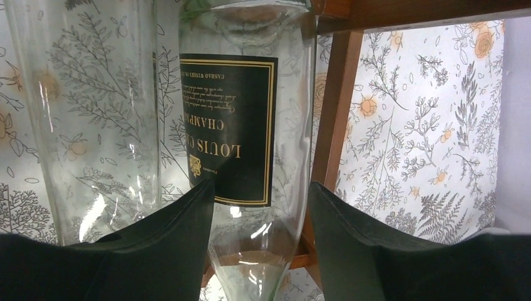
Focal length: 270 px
Going 0.01 m along the direction the fingers point: short of the spot located at 228,125 still?
Answer: yes
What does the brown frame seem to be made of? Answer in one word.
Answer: Wood
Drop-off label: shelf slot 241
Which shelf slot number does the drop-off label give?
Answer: The label gives shelf slot 241.
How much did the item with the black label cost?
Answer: The photo can't tell us how much it cost.
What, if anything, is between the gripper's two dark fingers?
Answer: A clear bottle with a dark label is between the fingers.
Which way should I jog the tool to line it up with the spot located at 228,125, left or right?
Answer: My answer: left.
